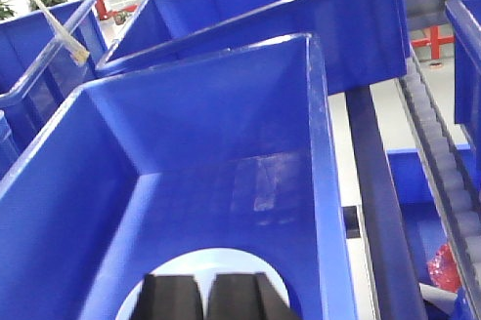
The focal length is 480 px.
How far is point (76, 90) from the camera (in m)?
0.695
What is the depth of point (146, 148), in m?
0.758
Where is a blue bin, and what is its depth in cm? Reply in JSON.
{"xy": [252, 0], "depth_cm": 100.9}
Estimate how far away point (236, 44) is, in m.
0.733
